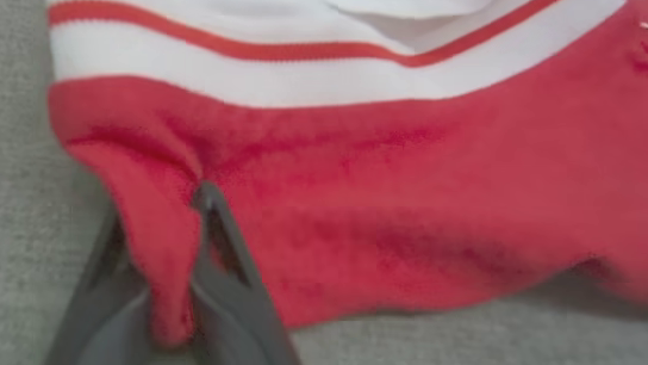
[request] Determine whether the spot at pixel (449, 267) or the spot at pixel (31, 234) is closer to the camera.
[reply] spot at pixel (31, 234)
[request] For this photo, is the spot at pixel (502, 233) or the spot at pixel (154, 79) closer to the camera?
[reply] spot at pixel (154, 79)
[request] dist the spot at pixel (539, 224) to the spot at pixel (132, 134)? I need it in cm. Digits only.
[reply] 7.9
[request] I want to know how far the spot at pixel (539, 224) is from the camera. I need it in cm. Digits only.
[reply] 12.3
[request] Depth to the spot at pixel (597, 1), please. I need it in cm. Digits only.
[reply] 16.6
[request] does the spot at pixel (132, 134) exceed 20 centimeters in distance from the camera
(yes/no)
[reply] no
